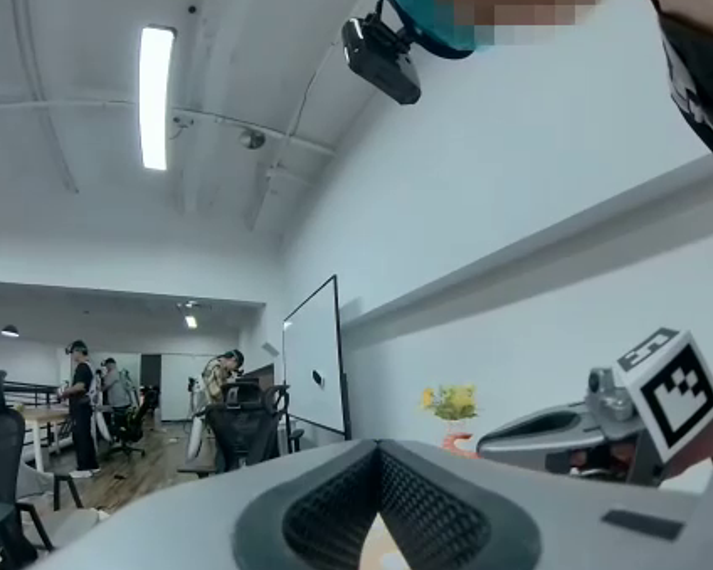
Say which is nearer to the lens: the spot at x=229, y=227 or the spot at x=565, y=200. The spot at x=565, y=200
Say which is nearer to the lens: the spot at x=340, y=417 or the spot at x=387, y=328. The spot at x=340, y=417
Say which is nearer to the lens: the spot at x=310, y=389 or the spot at x=311, y=211. The spot at x=310, y=389
Checking: how far is the spot at x=269, y=441 from my camera right now? 99 cm
